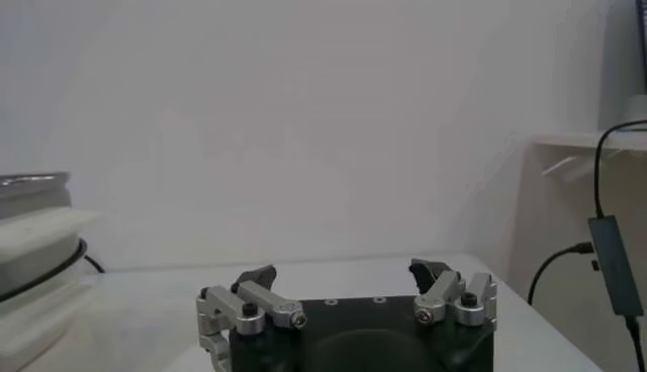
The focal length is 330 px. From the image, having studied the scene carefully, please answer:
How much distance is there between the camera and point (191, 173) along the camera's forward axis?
0.618 meters

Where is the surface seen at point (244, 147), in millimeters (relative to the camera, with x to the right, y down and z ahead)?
(-150, -83, 609)

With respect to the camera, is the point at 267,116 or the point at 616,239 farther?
the point at 267,116

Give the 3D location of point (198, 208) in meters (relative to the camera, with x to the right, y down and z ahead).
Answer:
(-0.243, 0.031, 0.633)

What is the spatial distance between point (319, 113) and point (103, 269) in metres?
0.522

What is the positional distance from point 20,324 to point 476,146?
2.087ft

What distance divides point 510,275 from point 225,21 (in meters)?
0.705

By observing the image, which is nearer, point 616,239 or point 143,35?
point 616,239

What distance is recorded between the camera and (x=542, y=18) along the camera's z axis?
0.561 metres

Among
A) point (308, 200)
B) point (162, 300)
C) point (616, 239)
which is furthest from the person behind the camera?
point (308, 200)

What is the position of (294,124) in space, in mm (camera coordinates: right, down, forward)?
(-57, -121, 599)

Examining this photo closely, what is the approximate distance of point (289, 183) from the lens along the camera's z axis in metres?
0.622

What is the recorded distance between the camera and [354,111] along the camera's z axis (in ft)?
1.949

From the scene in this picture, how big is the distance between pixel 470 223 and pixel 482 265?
84 millimetres

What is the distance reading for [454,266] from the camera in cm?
58.3

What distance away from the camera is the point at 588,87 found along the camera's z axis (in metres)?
0.581

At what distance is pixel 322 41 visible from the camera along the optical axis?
57.0 cm

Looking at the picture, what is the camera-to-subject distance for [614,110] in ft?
1.925

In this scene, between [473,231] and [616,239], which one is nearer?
[616,239]

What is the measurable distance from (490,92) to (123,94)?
2.140 feet

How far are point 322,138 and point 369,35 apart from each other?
19.2 cm

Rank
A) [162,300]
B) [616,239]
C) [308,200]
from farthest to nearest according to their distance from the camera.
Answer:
[308,200] > [162,300] > [616,239]

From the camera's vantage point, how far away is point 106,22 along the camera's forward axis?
56.6 centimetres
